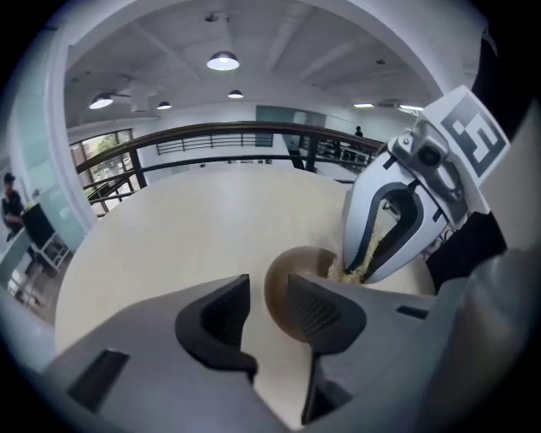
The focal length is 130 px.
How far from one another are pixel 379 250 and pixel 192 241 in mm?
289

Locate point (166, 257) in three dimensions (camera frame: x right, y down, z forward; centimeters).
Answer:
(-19.2, 8.4, 19.4)

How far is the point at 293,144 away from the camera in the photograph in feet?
20.333

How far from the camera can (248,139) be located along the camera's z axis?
541.3cm

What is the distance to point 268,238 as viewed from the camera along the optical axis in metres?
0.248

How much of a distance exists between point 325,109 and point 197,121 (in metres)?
5.945

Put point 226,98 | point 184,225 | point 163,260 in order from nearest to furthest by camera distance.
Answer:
point 163,260, point 184,225, point 226,98

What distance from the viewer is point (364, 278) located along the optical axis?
0.090m

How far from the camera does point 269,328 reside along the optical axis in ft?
0.408

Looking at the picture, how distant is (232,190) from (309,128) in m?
0.703

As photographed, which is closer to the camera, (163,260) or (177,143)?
(163,260)

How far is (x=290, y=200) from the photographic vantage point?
1.200ft

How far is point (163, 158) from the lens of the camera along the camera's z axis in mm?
4697

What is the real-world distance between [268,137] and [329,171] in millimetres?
3432

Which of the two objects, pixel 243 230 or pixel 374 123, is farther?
pixel 374 123

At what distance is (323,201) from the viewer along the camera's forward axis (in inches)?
14.56

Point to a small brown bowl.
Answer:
(297, 260)

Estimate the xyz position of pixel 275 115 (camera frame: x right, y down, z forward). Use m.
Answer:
(0.296, -4.387, 4.876)
